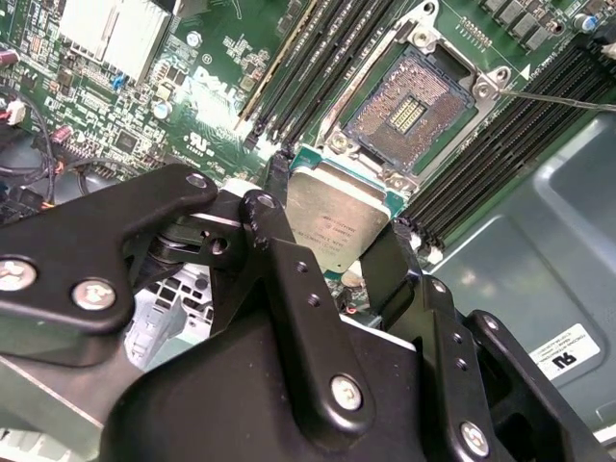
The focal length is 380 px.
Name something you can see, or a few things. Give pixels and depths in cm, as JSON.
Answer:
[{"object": "small silver-topped cpu", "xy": [331, 219], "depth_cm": 15.0}]

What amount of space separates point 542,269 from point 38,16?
0.988 feet

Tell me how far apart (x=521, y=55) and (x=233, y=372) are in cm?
22.3

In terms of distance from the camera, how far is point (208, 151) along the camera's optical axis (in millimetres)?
240

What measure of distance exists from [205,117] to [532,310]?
8.32 inches

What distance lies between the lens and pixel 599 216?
0.194 metres

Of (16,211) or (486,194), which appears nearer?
(16,211)

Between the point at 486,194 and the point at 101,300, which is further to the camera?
the point at 486,194

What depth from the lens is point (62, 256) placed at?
66 mm

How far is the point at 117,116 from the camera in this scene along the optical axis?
0.751ft

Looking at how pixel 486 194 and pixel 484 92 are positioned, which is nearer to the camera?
pixel 484 92

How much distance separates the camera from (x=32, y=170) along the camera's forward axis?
0.240 m

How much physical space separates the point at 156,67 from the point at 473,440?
0.226 m

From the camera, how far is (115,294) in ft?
0.213

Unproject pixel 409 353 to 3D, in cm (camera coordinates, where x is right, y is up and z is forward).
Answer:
(2.4, -2.9, 8.9)

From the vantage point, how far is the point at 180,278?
30.9 cm

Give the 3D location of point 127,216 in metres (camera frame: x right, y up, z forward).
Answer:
(-0.039, 0.003, 0.083)

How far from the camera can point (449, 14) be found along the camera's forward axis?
0.636ft
